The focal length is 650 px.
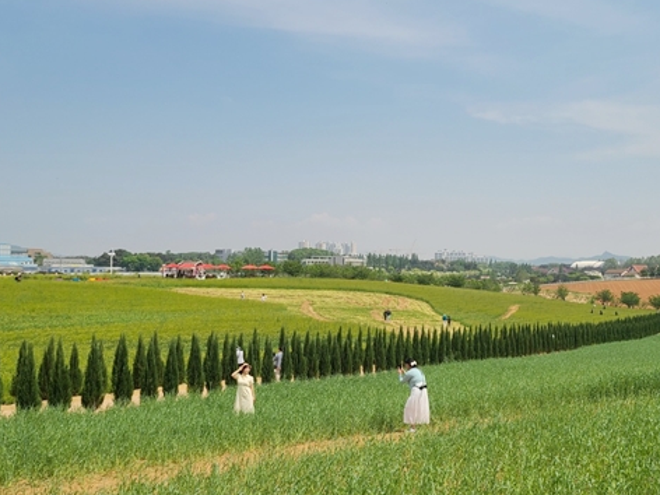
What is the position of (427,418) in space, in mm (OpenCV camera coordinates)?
(2248, 3970, 14588)

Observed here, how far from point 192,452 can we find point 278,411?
376 centimetres

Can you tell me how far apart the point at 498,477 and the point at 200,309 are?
51871mm

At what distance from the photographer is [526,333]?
48905mm

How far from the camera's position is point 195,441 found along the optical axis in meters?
12.5

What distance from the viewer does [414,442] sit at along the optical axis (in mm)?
10679

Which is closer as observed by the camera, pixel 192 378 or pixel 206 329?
pixel 192 378

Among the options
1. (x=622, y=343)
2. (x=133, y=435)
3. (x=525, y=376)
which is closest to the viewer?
(x=133, y=435)

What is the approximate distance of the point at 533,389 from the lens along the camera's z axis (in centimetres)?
1888

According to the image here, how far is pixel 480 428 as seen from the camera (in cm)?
1201

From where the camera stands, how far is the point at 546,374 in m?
23.5

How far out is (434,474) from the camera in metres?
7.80

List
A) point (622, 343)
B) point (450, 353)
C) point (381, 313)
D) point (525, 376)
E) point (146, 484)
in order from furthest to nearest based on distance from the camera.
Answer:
point (381, 313), point (622, 343), point (450, 353), point (525, 376), point (146, 484)

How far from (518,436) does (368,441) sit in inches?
109

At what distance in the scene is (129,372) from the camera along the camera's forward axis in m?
25.7

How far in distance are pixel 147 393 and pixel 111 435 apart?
14.3 metres

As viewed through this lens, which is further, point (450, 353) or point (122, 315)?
point (122, 315)

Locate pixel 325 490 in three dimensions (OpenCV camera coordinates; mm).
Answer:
(-49, 2786, 7324)

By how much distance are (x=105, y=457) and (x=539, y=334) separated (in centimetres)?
4392

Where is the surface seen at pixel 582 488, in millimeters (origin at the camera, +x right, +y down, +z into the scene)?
(2809, 2697, 6829)

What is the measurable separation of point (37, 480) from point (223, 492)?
181 inches

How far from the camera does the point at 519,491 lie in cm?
681

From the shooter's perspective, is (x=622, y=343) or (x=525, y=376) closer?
(x=525, y=376)
